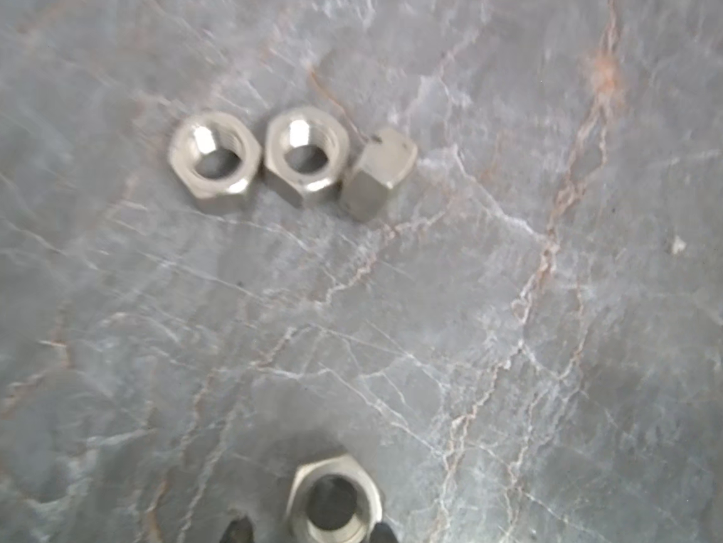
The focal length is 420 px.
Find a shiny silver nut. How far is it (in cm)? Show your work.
Location: (215, 154)
Endpoints: (184, 184), (253, 136)
Span in the image = sqrt((253 - 184)^2 + (184 - 136)^2) = 84 px
Real span: about 2.3 cm
Depth = focal length * real span / span in the image = 420 * 2.3 / 84 = 11.5 cm
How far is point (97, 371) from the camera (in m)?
0.113
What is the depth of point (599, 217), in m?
0.133
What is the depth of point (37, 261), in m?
0.116
